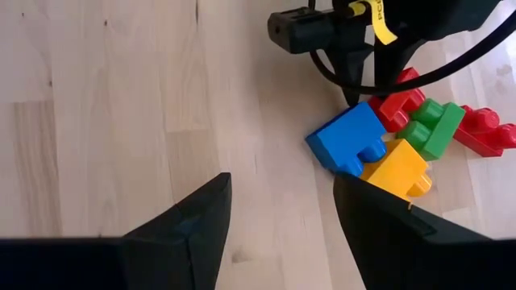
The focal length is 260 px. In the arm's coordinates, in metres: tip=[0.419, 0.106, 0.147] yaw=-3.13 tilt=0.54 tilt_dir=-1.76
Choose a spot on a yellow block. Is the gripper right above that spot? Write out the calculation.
Yellow block: at (397, 174)
Spot straight below the gripper: (249, 189)
Gap right in the picture ≈ 0.139 m
Gap up in the picture ≈ 0.014 m
Picture right, in the arm's axes = (cos(yaw), sin(yaw)) = (cos(-3.13), sin(-3.13)) = (-1.000, -0.012)
Picture up, in the arm's axes = (-sin(yaw), cos(yaw)) = (0.012, -1.000)
Move = gap right * picture right + gap up * picture up = 0.139 * (-1.000, -0.012) + 0.014 * (0.012, -1.000) = (-0.139, -0.016) m
Target = tip + move = (0.419, 0.106) + (-0.139, -0.016) = (0.280, 0.090) m
Length of the move = sqrt((-0.139)^2 + (-0.016)^2) = 0.140 m
Lined up (within 0.02 m)? 0.140 >= 0.02, so no
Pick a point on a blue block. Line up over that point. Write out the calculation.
Blue block: at (347, 144)
Spot straight below the gripper: (249, 189)
Gap right in the picture ≈ 0.088 m
Gap up in the picture ≈ 0.042 m
Picture right, in the arm's axes = (cos(yaw), sin(yaw)) = (cos(-3.13), sin(-3.13)) = (-1.000, -0.012)
Picture up, in the arm's axes = (-sin(yaw), cos(yaw)) = (0.012, -1.000)
Move = gap right * picture right + gap up * picture up = 0.088 * (-1.000, -0.012) + 0.042 * (0.012, -1.000) = (-0.087, -0.043) m
Target = tip + move = (0.419, 0.106) + (-0.087, -0.043) = (0.332, 0.063) m
Length of the move = sqrt((-0.087)^2 + (-0.043)^2) = 0.097 m
Lined up already (within 0.02 m)? 0.097 >= 0.02, so no
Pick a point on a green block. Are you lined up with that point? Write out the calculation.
Green block: at (429, 132)
Spot straight below the gripper: (249, 189)
Gap right in the picture ≈ 0.182 m
Gap up in the picture ≈ 0.058 m
Picture right, in the arm's axes = (cos(yaw), sin(yaw)) = (cos(-3.13), sin(-3.13)) = (-1.000, -0.012)
Picture up, in the arm's axes = (-sin(yaw), cos(yaw)) = (0.012, -1.000)
Move = gap right * picture right + gap up * picture up = 0.182 * (-1.000, -0.012) + 0.058 * (0.012, -1.000) = (-0.181, -0.060) m
Target = tip + move = (0.419, 0.106) + (-0.181, -0.060) = (0.238, 0.046) m
Length of the move = sqrt((-0.181)^2 + (-0.060)^2) = 0.191 m
Lined up (within 0.02 m)? 0.191 >= 0.02, so no
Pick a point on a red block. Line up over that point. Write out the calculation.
Red block: at (488, 137)
Spot straight below the gripper: (249, 189)
Gap right in the picture ≈ 0.258 m
Gap up in the picture ≈ 0.056 m
Picture right, in the arm's axes = (cos(yaw), sin(yaw)) = (cos(-3.13), sin(-3.13)) = (-1.000, -0.012)
Picture up, in the arm's axes = (-sin(yaw), cos(yaw)) = (0.012, -1.000)
Move = gap right * picture right + gap up * picture up = 0.258 * (-1.000, -0.012) + 0.056 * (0.012, -1.000) = (-0.257, -0.059) m
Target = tip + move = (0.419, 0.106) + (-0.257, -0.059) = (0.162, 0.047) m
Length of the move = sqrt((-0.257)^2 + (-0.059)^2) = 0.264 m
Lined up already (within 0.02 m)? 0.264 >= 0.02, so no
